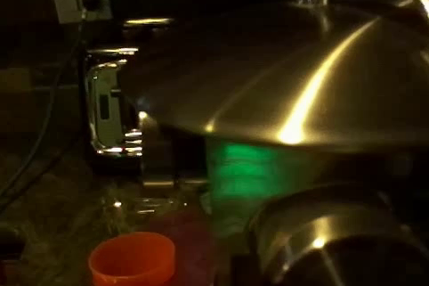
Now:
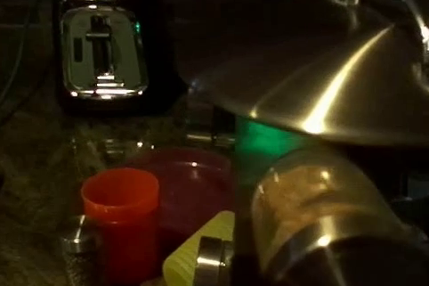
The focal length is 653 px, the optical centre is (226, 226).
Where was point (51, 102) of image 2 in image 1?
[80, 162]
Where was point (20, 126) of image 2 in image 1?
[47, 188]
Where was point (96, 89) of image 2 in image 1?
[124, 147]
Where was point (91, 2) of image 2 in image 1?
[117, 57]
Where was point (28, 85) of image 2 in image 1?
[58, 147]
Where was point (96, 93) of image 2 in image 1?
[124, 150]
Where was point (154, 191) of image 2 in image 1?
[170, 257]
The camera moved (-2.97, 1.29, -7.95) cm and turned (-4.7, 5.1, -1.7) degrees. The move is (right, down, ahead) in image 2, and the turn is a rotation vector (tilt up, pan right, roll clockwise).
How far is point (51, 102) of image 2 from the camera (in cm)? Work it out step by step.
Same point in image 1: (80, 162)
Lens distortion: small
Without the rotation = (80, 162) rotated by (4.7, -5.1, 1.7) degrees = (18, 100)
Shift in x = 18 - 51 = -33 px
Pixels from centre = 18 - 226 = -208 px
Depth = (focal length · move right - pixels from centre · move ahead) / shift = (653 · (-2.97) - (-208) · (-7.95)) / (-33) = (-1939.41 - 1653.6) / (-33) = -3593.01 / (-33) = 108.9 cm
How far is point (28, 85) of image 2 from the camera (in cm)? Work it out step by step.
Same point in image 1: (58, 147)
Lens distortion: small
Without the rotation = (58, 147) rotated by (4.7, -5.1, 1.7) degrees = (-5, 83)
Shift in x = -5 - 28 = -33 px
Pixels from centre = -5 - 226 = -231 px
Depth = (focal length · move right - pixels from centre · move ahead) / shift = (653 · (-2.97) - (-231) · (-7.95)) / (-33) = (-1939.41 - 1836.45) / (-33) = -3775.86 / (-33) = 114.4 cm
